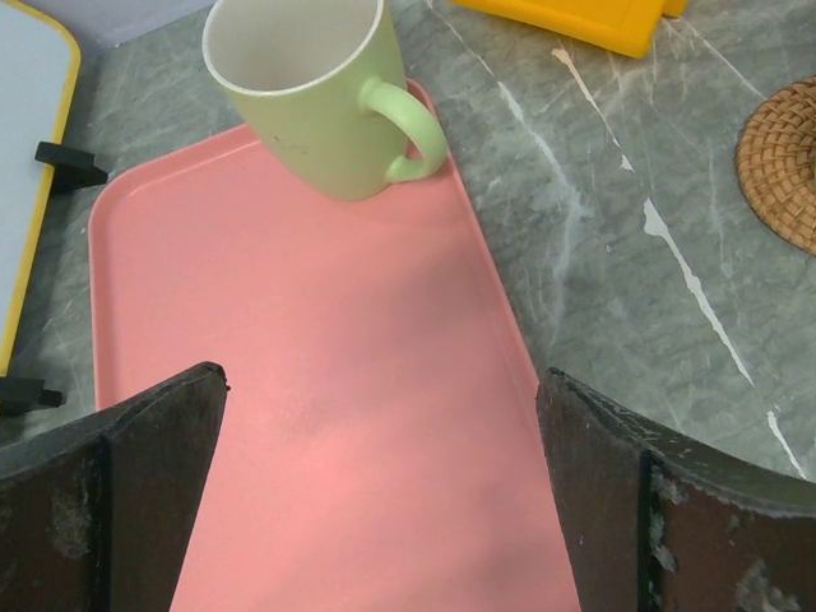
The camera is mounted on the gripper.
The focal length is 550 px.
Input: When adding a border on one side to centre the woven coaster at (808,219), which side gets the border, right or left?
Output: right
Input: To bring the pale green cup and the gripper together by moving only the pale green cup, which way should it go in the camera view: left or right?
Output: right
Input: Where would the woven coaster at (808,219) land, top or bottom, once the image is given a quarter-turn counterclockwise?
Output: top
